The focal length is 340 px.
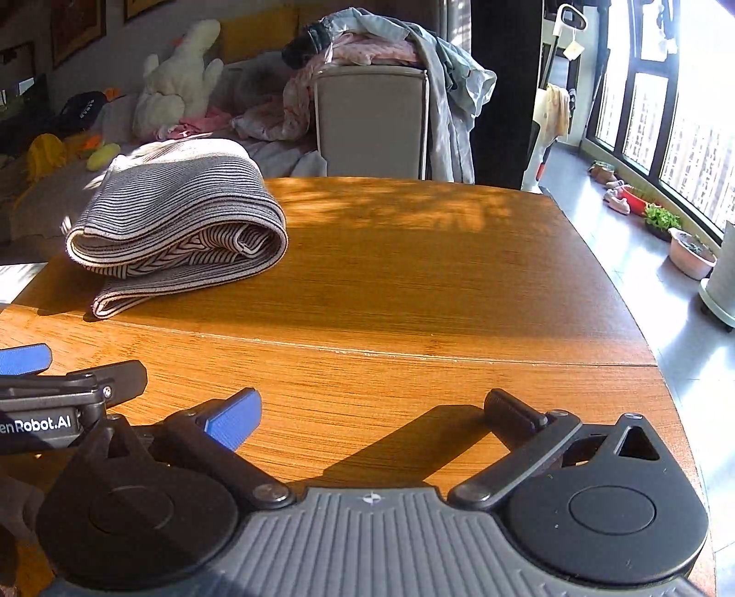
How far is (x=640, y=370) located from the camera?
166 millimetres

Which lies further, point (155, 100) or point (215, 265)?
point (155, 100)

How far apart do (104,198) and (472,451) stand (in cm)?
29.2

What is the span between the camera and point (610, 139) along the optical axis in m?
2.491

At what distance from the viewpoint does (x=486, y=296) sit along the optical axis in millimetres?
219

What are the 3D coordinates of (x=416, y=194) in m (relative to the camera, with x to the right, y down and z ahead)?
(0.047, -0.124, 0.347)

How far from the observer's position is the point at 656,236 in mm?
1528

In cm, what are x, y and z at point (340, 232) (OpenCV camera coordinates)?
(-2.7, -6.8, 28.4)

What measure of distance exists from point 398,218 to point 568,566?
0.965ft

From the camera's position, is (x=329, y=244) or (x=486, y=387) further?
(x=329, y=244)

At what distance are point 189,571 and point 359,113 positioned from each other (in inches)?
30.32

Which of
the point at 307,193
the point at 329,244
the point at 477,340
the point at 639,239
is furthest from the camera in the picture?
the point at 639,239

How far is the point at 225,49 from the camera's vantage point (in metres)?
1.101

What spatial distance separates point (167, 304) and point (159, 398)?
0.085m

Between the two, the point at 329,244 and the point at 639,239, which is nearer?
the point at 329,244

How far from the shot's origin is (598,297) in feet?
0.723

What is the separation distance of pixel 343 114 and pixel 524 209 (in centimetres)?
50.8

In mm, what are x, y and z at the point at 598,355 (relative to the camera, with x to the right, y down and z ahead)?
(141, 27, 178)

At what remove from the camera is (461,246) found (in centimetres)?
26.6

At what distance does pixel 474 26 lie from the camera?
30.81 inches

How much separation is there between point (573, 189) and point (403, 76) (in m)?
1.957

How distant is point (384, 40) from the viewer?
0.594m

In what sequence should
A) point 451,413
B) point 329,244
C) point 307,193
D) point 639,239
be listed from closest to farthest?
1. point 451,413
2. point 329,244
3. point 307,193
4. point 639,239
